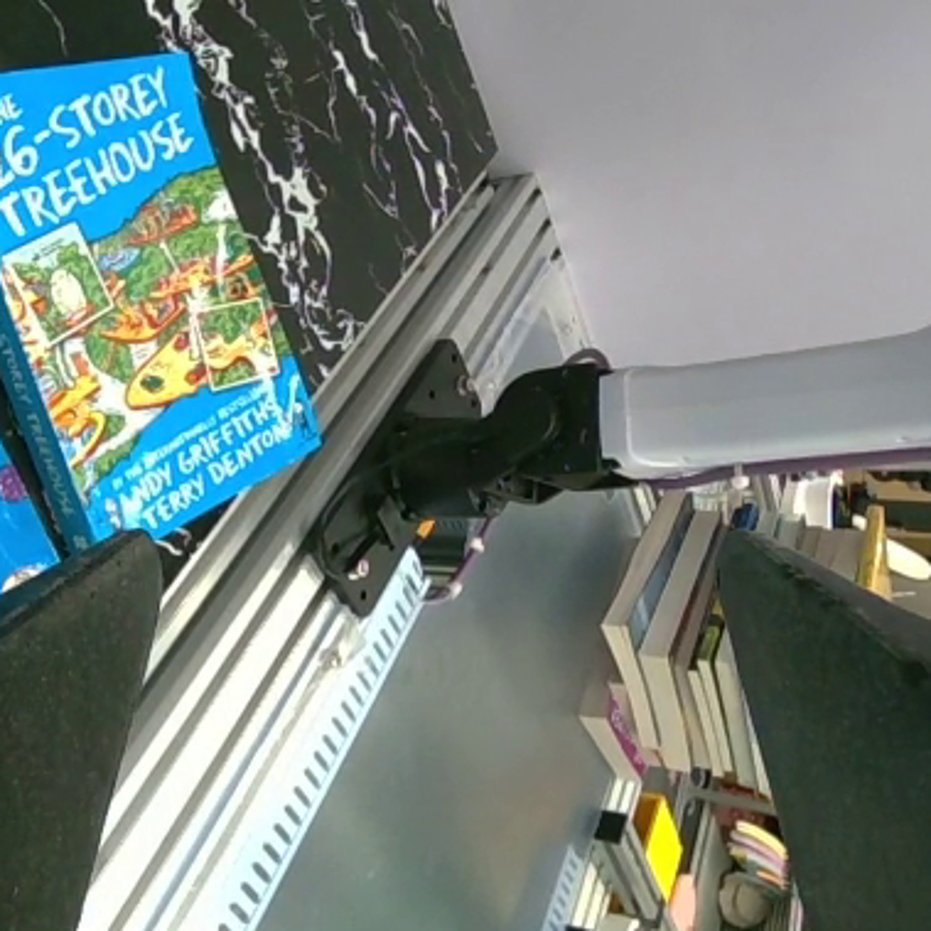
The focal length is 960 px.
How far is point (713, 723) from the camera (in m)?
0.834
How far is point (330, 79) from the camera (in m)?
0.570
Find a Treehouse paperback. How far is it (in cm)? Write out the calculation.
Position in the image: (106, 264)
Endpoints: (37, 69), (198, 515)
Size in the image = sqrt((198 - 37)^2 + (515 - 69)^2) = 474 px
True size: about 19.6 cm
Distance from the camera = focal length * true size / size in the image = 960 * 19.6 / 474 = 39.7 cm
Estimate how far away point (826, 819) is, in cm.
10.8
